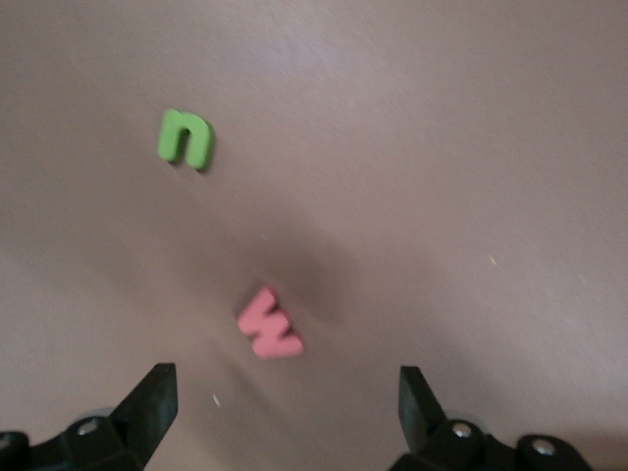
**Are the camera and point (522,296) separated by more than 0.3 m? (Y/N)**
N

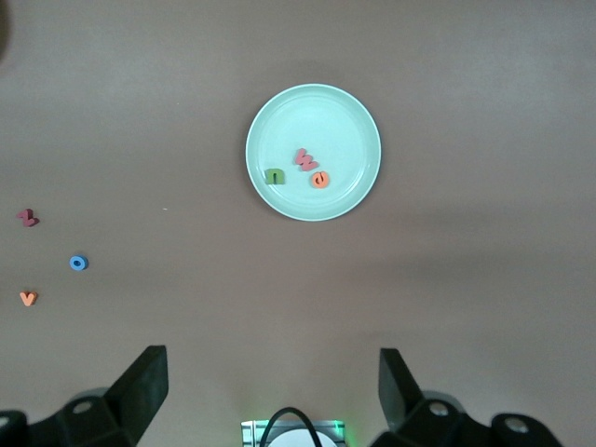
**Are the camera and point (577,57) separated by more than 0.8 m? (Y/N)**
N

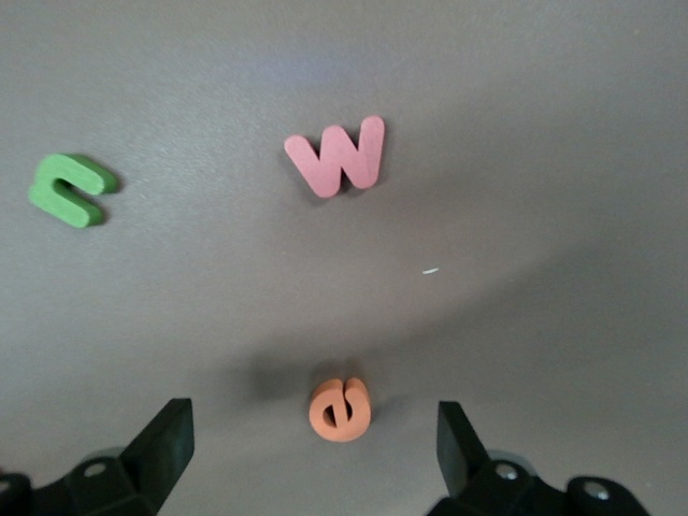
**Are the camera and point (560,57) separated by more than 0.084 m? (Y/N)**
Y

